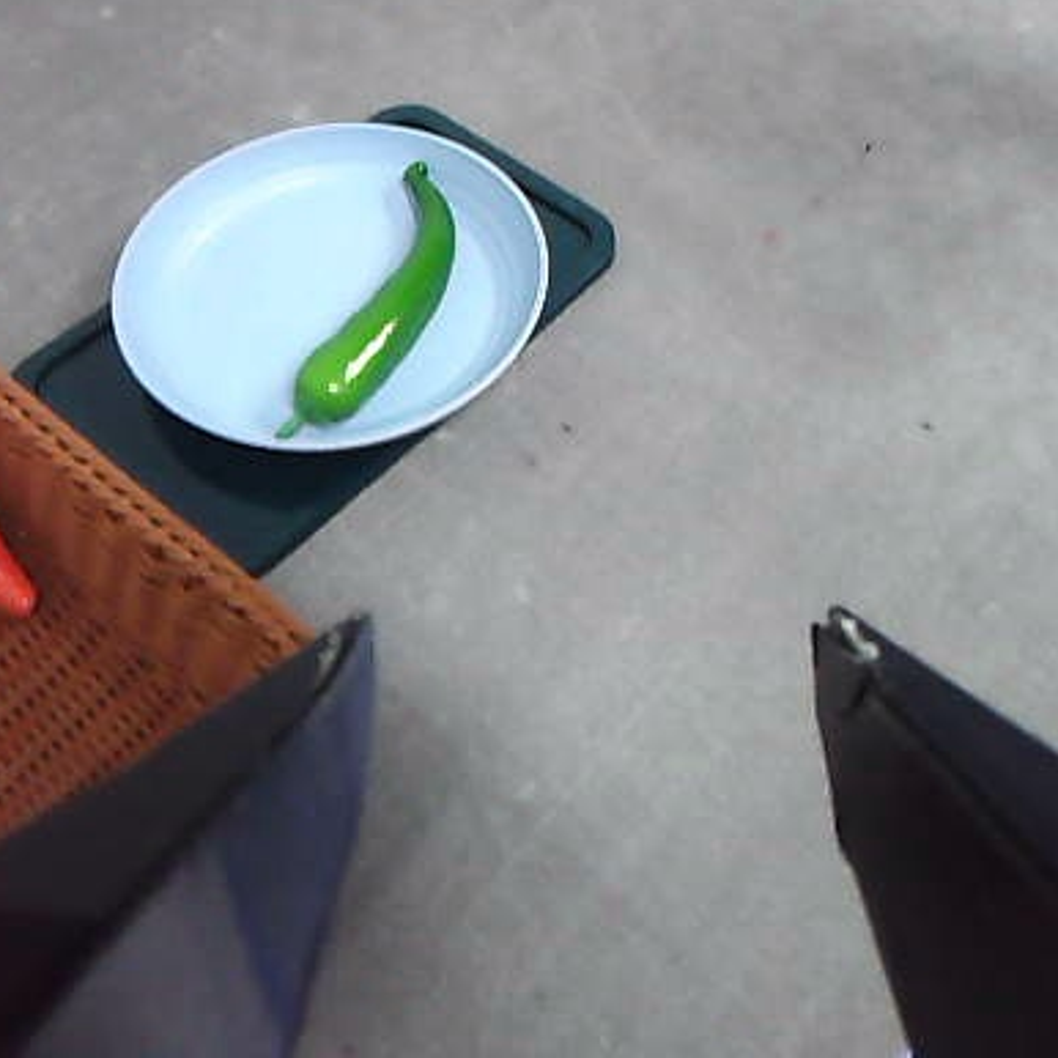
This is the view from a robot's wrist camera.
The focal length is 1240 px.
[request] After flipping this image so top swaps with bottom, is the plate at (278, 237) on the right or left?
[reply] left
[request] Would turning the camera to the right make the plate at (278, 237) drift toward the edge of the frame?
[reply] yes
